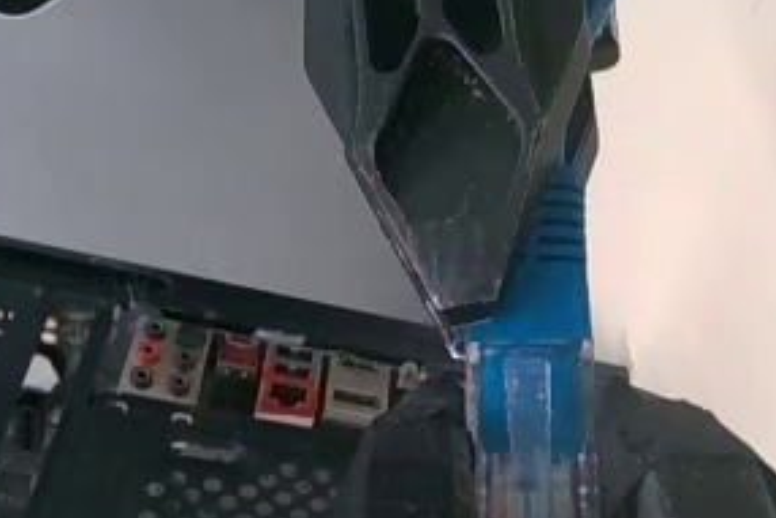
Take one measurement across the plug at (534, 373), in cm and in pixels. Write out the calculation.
Physical size ≈ 1.1 cm
Opposite edges: (466, 376), (588, 372)
Apparent size = √((588 − 466)² + (376 − 372)²) = 122 px
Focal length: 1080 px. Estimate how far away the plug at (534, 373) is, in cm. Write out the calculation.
Depth = focal length × physical size ÷ apparent size = 1080 × 1.1 ÷ 122 = 9.7 cm
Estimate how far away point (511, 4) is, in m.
0.090
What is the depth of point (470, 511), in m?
0.077
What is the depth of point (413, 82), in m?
0.093
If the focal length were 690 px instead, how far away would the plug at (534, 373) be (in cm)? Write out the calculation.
Depth = focal length × physical size ÷ apparent size = 690 × 1.1 ÷ 122 = 6.2 cm
